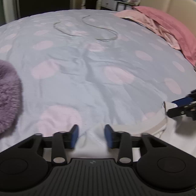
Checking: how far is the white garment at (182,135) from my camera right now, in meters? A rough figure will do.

0.18 meters.

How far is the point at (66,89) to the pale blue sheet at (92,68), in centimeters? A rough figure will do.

9 centimeters.

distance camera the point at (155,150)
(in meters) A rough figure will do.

0.06 meters.

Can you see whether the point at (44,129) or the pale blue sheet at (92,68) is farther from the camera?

The pale blue sheet at (92,68).

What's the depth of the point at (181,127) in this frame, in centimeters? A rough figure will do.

19 centimeters.

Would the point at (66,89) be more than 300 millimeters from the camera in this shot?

Nope.

